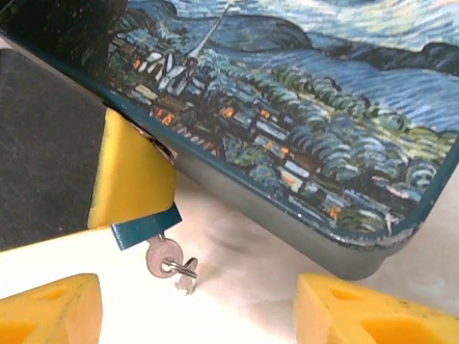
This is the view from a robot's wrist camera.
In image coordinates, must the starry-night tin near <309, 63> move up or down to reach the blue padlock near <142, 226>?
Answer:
Down.
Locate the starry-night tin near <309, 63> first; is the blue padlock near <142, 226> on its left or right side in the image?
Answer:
Left.
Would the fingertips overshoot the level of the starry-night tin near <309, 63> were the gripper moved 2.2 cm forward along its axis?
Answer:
No.
